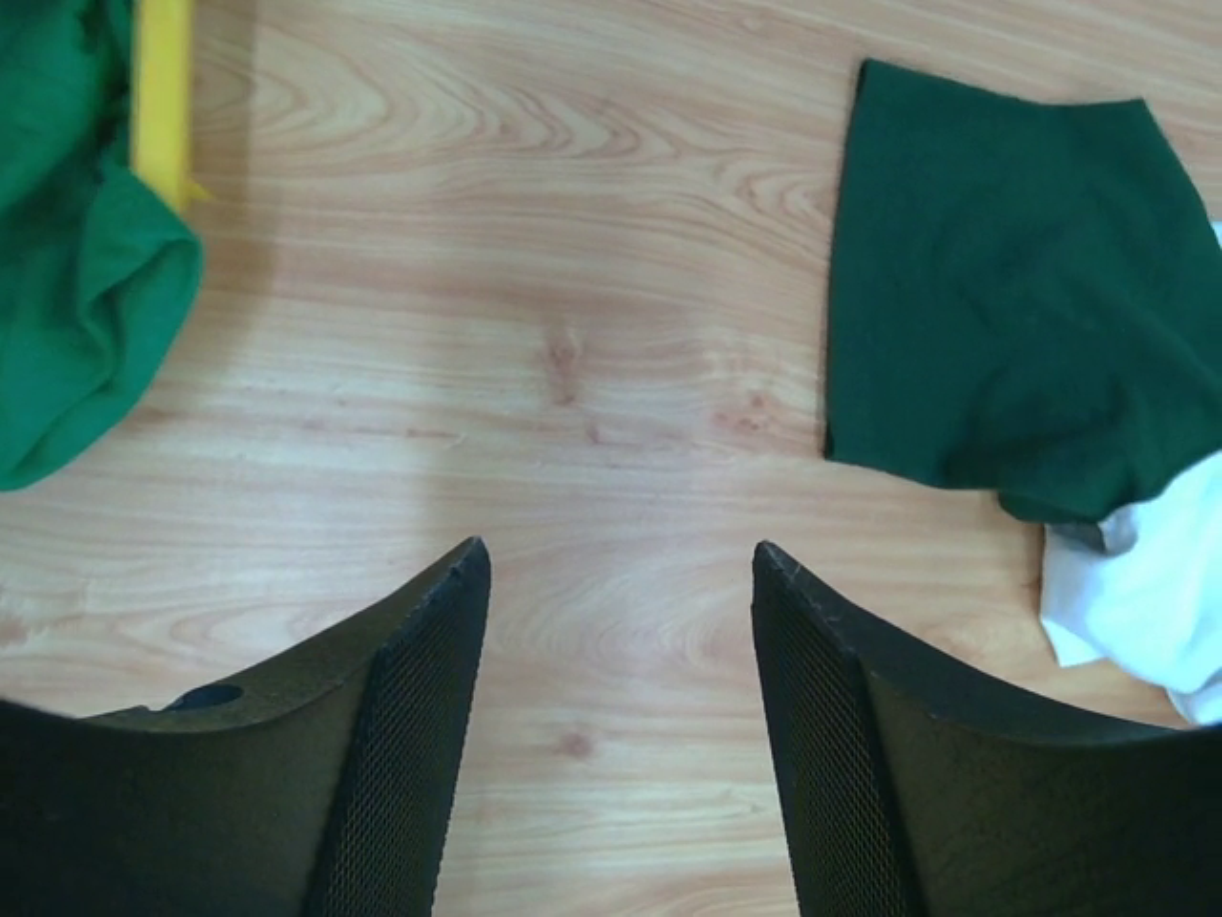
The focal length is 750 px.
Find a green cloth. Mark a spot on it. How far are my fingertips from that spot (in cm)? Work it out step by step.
Where the fingertips would meet: pixel (618, 566), depth ≈ 14.9 cm
Green cloth: pixel (1024, 310), depth ≈ 35.7 cm
Ahead = object depth - fingertip depth = 35.7 - 14.9 = 20.8 cm
Right of the fingertips ≈ 19.5 cm
Down from the fingertips ≈ -9.5 cm
Distance = √(ahead² + right² + down²) = √(20.8² + 19.5² + (-9.5)²) = 30.1 cm
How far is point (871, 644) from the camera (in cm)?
9.5
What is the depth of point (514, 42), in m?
0.297
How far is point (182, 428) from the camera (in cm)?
28.1
